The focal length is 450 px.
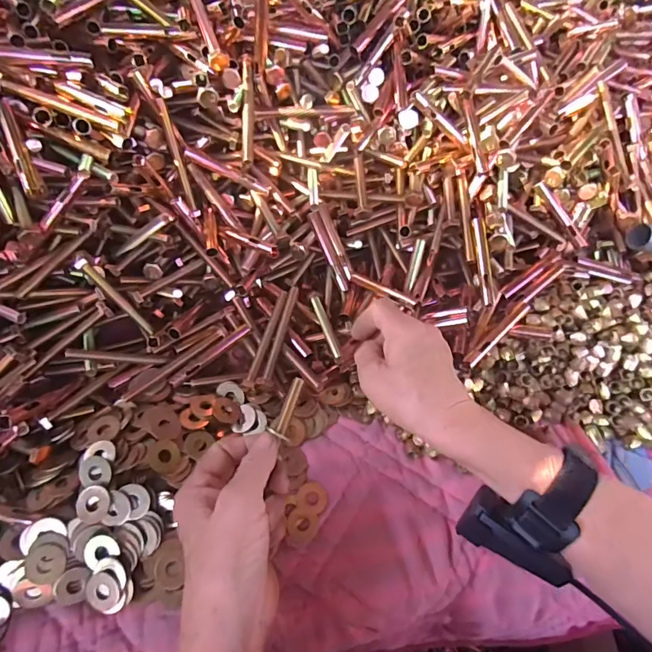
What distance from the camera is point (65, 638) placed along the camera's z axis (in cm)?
29.4

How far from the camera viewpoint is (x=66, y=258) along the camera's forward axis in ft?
1.315

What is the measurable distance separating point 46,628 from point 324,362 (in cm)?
27.7

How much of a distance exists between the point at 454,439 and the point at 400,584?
11.8 cm

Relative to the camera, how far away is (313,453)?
1.252 ft

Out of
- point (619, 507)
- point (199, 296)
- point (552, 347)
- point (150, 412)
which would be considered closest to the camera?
point (619, 507)

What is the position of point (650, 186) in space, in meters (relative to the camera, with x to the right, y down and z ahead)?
(0.360, -0.155, 0.501)

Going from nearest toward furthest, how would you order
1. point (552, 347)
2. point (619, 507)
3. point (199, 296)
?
point (619, 507)
point (552, 347)
point (199, 296)

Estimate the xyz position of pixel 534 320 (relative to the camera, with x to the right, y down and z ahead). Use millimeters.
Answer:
(191, -5, 414)

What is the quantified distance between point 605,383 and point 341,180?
32.0 centimetres

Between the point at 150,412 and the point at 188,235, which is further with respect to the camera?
the point at 188,235

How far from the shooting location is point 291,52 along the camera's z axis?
0.423 metres

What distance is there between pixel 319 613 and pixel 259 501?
11.3 centimetres

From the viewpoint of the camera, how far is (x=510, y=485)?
0.291 m

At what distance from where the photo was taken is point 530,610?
357 millimetres

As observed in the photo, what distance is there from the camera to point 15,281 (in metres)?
0.375

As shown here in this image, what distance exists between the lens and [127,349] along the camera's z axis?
424 mm

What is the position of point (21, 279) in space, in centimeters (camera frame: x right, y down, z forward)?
(-25.6, -3.9, 38.0)

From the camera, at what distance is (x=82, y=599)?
30.8 cm

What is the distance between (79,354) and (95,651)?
211mm

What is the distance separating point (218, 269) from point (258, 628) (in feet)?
0.995
